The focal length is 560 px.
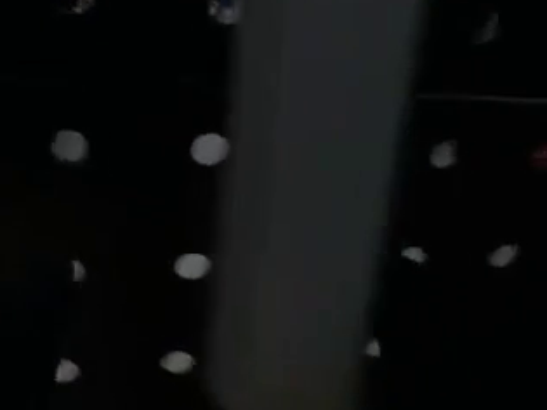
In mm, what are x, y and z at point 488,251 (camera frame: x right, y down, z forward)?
(64, 14, 186)

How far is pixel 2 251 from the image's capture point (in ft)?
0.41

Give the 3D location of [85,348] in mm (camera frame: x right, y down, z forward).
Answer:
(-50, 39, 147)

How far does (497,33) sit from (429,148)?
0.03 m

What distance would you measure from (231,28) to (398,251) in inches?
3.31

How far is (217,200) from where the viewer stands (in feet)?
0.47

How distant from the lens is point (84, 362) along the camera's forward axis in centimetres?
14.8

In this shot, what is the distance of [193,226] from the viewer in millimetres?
143

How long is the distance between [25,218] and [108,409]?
0.07 metres

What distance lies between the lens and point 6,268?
0.13 m

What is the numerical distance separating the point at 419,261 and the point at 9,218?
4.63 inches

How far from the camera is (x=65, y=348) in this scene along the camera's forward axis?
0.472 feet

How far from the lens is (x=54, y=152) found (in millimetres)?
120

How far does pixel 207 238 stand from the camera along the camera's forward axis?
0.480 feet

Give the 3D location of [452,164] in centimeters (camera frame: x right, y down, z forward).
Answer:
(4.8, -1.1, 16.5)

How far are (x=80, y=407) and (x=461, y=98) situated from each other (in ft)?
0.44

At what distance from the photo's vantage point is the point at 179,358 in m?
0.16
